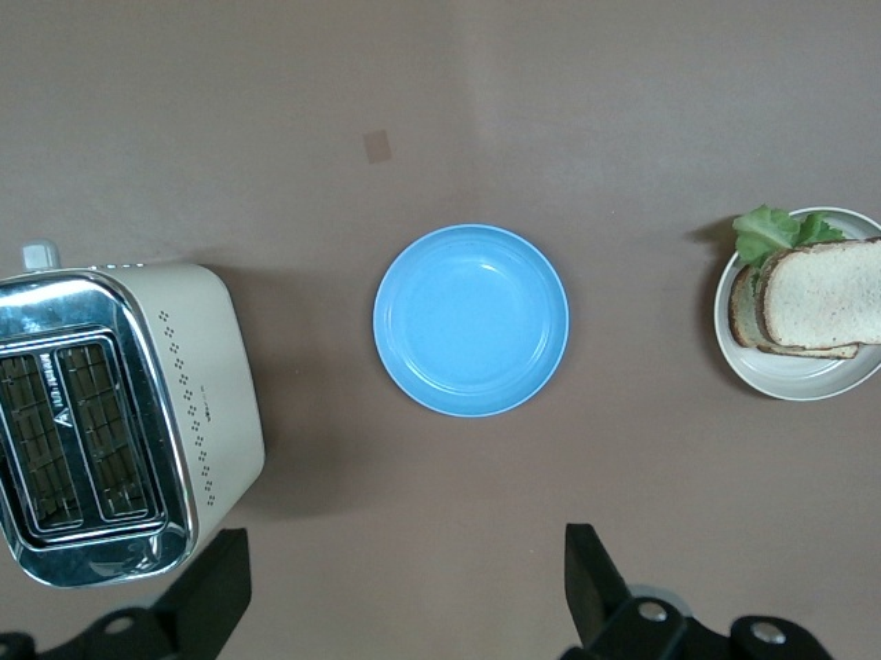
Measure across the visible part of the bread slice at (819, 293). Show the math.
Actual span ~ 10.4 cm
Edges: (819, 244), (819, 348)
Apparent span = 348 - 244 = 104 px
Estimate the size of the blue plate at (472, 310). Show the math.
Actual span ~ 19.8 cm
Edges: (373, 320), (567, 320)
Apparent span = 567 - 373 = 194 px
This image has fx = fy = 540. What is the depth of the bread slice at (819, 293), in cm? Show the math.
Distance = focal length * actual span / apparent span = 540 * 10.4 / 104 = 54.0 cm
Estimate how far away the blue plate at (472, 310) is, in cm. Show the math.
Distance = focal length * actual span / apparent span = 540 * 19.8 / 194 = 55.1 cm
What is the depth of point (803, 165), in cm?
54.0
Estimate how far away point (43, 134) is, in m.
0.540
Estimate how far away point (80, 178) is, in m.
0.546
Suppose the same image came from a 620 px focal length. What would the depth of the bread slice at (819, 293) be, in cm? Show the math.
Distance = focal length * actual span / apparent span = 620 * 10.4 / 104 = 62.0 cm
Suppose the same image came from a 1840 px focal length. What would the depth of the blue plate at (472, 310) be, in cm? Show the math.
Distance = focal length * actual span / apparent span = 1840 * 19.8 / 194 = 187.8 cm
